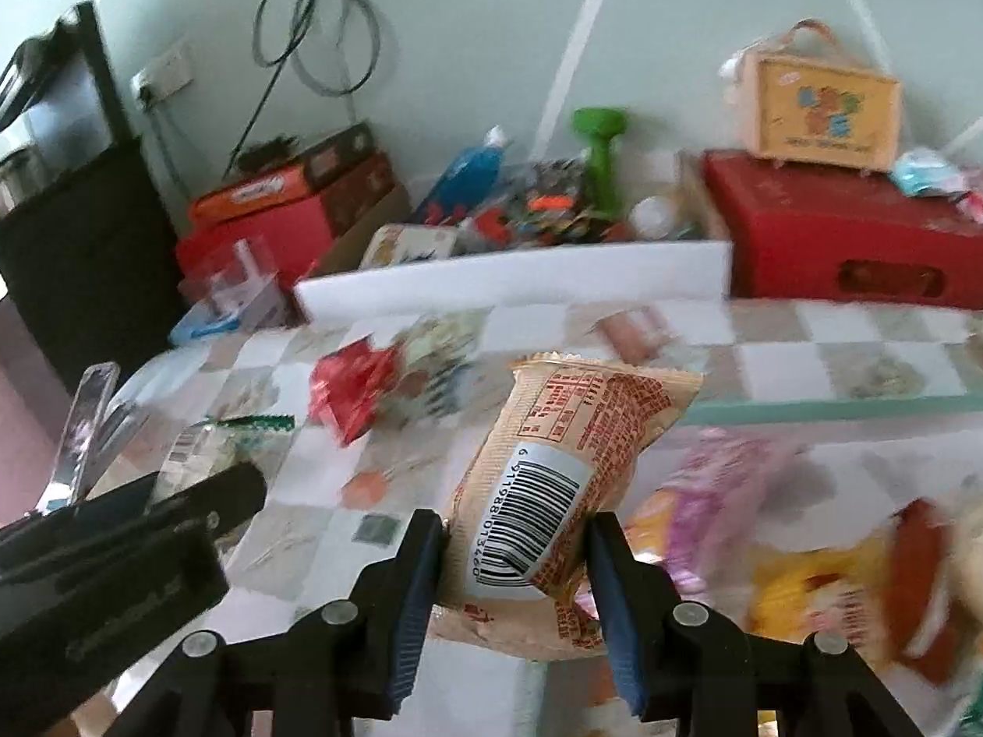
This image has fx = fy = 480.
The true length of the barcode at [537, 499], not its pixel size, is 29 millimeters.
To grasp the barcode at [537, 499], the gripper must open about 15 millimeters.
The barcode at [537, 499] sits 105 millimeters from the camera.
